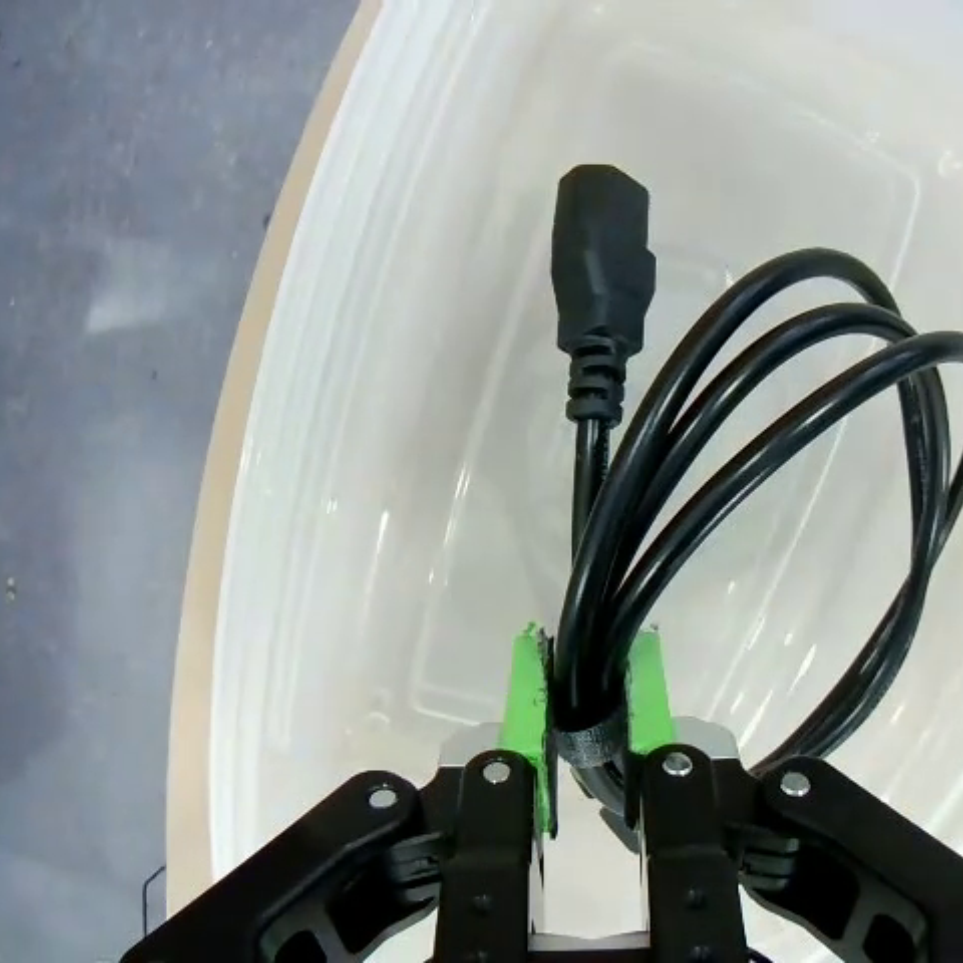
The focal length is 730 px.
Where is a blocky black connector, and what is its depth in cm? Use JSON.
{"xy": [602, 261], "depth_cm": 14.5}
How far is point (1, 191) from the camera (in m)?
0.829
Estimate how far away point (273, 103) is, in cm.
90.0
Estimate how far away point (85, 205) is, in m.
0.880
